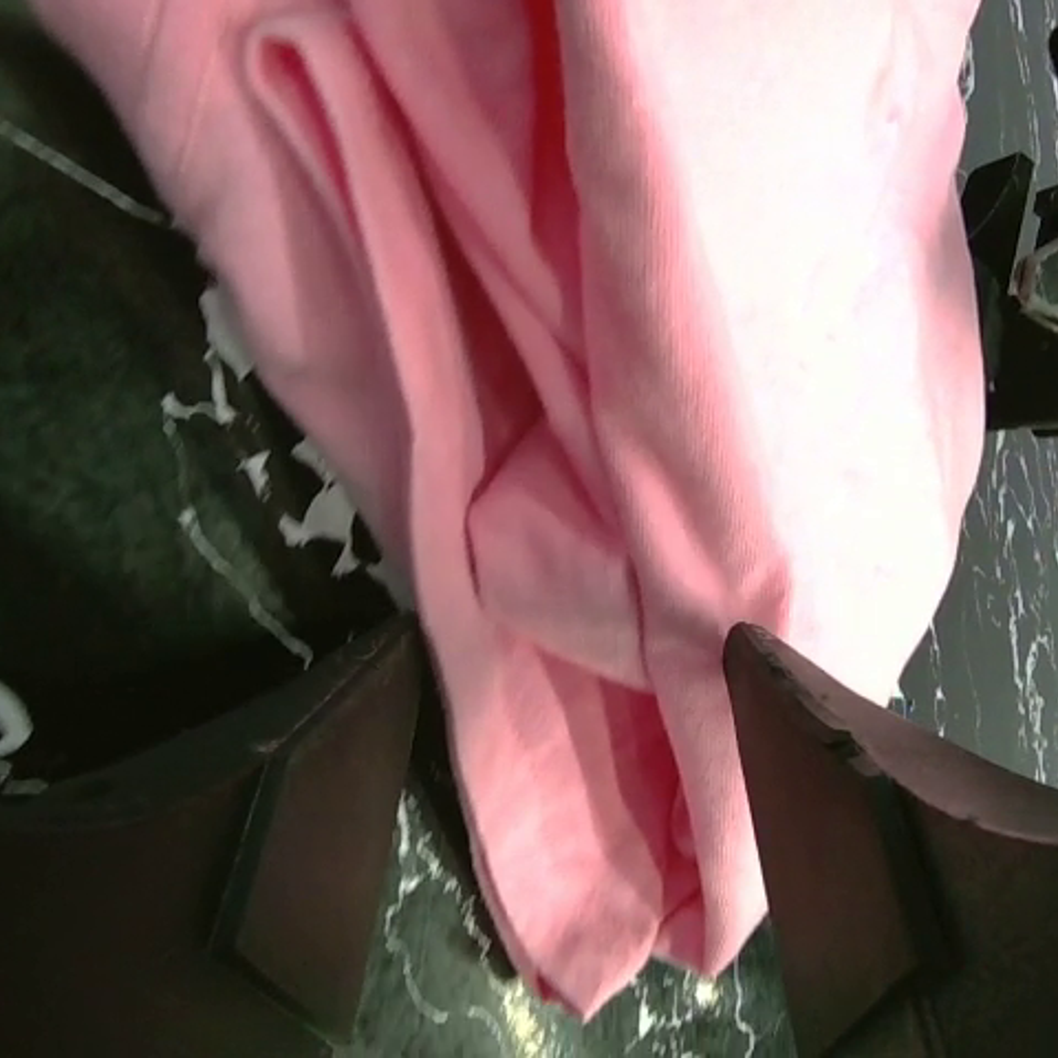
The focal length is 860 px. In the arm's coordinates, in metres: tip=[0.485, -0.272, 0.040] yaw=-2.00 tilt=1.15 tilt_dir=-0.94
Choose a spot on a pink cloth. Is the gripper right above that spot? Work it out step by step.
Pink cloth: at (600, 276)
Going straight down, the gripper lands at: (568, 648)
Error right in the picture ≈ -0.018 m, after correcting for the viewing angle (in raw pixels, the point is right of the landing spot)
Error up in the picture ≈ 0.056 m
Picture right, in the arm's axes = (cos(yaw), sin(yaw)) = (cos(-2.00), sin(-2.00)) = (-0.416, -0.909)
Picture up, in the arm's axes = (-sin(yaw), cos(yaw)) = (0.909, -0.416)
Move = error right × picture right + error up × picture up = -0.018 × (-0.416, -0.909) + 0.056 × (0.909, -0.416) = (0.058, -0.007) m
Goal = tip + move = (0.485, -0.272) + (0.058, -0.007) = (0.543, -0.279) m
Distance to move = √(0.058² + (-0.007)²) = 0.058 m
Lined up (within 0.02 m)? 0.058 ≥ 0.02, so no
